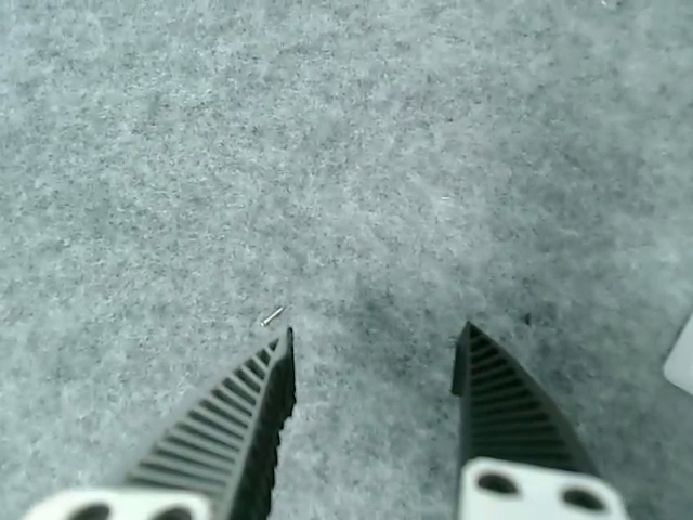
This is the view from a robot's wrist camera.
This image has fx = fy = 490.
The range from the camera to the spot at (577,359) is 16 cm.
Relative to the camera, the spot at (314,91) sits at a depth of 19 cm.
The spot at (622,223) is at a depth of 17 cm.
